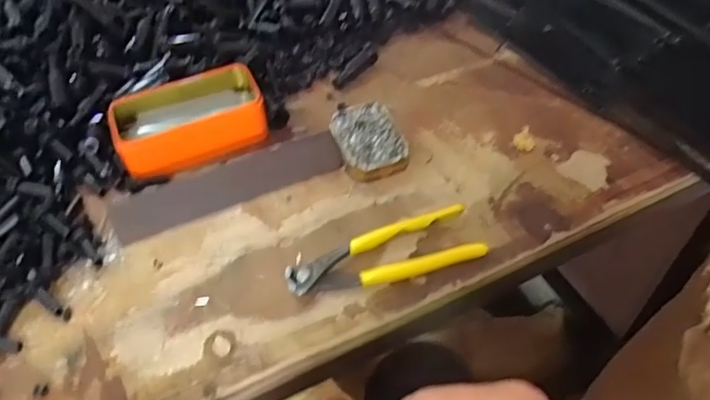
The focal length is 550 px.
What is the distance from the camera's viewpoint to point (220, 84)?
22.78 inches

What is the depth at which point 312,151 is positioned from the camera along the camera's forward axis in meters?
0.54

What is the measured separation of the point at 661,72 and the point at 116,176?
0.55m

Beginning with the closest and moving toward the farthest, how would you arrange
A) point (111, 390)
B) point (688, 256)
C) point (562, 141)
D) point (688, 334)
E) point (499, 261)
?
point (111, 390), point (499, 261), point (562, 141), point (688, 334), point (688, 256)

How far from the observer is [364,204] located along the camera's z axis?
0.51m

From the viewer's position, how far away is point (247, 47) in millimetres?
587

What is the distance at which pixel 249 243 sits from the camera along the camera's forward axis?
0.48m

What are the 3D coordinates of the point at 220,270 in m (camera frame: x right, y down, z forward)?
(-0.115, 0.060, 0.467)

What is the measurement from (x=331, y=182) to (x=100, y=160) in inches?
9.03

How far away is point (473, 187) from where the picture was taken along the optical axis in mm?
510

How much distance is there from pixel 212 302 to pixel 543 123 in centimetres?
36.1

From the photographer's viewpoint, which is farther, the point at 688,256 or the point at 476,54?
the point at 688,256

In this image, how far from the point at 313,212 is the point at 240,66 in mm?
184

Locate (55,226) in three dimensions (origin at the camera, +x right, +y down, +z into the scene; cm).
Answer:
(-26.1, 2.3, 47.6)

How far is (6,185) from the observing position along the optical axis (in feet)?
1.63

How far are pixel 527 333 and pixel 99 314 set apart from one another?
2.844 ft

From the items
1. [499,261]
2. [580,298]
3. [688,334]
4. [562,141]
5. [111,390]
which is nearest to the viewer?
[111,390]

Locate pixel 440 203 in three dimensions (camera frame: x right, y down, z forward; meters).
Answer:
(0.079, 0.003, 0.505)

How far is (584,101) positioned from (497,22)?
0.15m

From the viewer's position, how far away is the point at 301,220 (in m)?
0.50

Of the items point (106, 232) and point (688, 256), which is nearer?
point (106, 232)

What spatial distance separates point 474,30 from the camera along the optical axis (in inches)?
25.96
